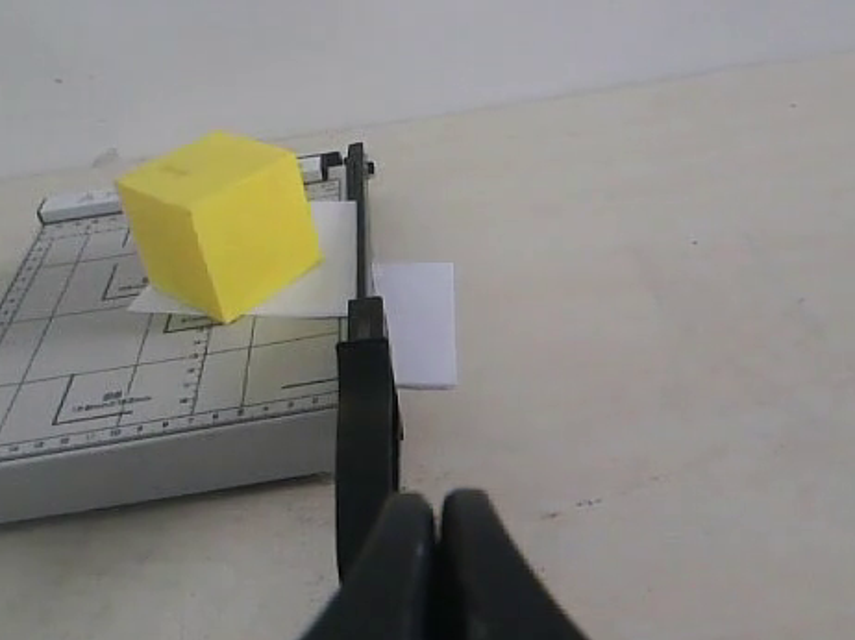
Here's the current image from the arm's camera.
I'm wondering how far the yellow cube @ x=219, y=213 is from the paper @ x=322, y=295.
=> 2.4 inches
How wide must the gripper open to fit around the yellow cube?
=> 3.2 inches
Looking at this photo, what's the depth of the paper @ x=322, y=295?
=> 16.6 inches
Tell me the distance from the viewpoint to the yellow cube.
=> 15.4 inches
